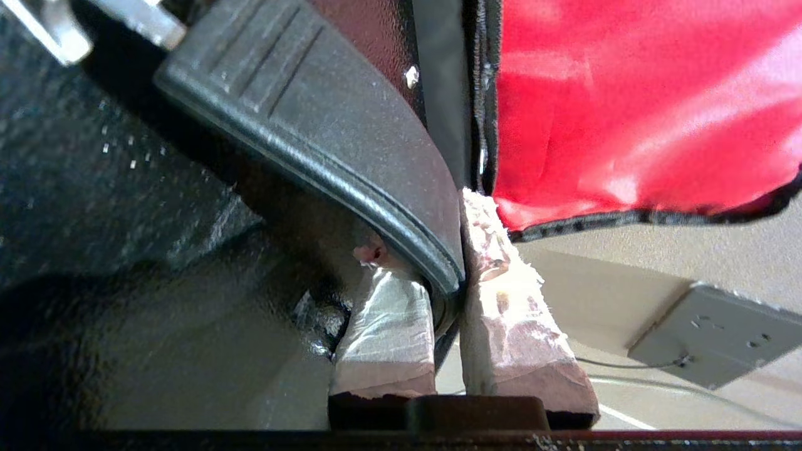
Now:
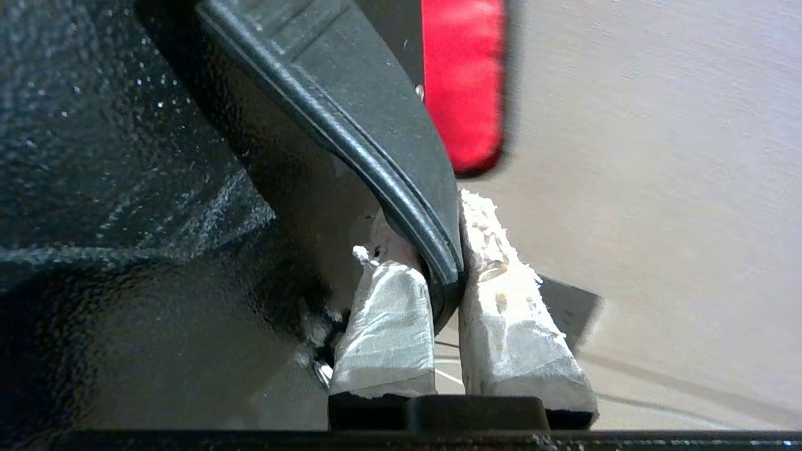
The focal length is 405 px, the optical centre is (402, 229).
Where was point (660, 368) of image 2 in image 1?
out of view
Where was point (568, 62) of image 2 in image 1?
out of view
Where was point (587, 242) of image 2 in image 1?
out of view
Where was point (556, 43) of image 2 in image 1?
out of view
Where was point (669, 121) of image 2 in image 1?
out of view
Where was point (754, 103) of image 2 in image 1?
out of view
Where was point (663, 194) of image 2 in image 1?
out of view
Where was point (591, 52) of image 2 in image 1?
out of view
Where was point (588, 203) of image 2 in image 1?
out of view
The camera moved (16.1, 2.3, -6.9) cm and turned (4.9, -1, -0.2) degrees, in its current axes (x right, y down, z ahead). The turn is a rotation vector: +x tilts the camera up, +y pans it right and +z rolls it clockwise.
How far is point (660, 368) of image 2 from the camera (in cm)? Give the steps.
In image 1: out of view, so can't triangulate
Depth ≈ 41.3 cm
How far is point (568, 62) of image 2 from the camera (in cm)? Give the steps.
In image 1: out of view, so can't triangulate
Depth ≈ 24.1 cm
